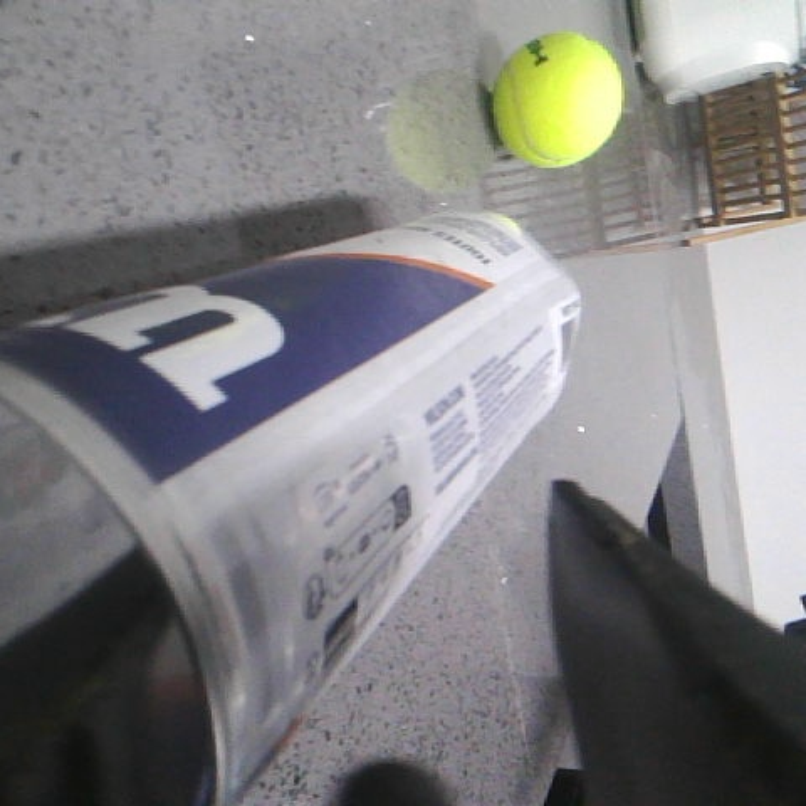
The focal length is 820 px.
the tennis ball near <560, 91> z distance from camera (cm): 40.2
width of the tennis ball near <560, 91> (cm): 6.4
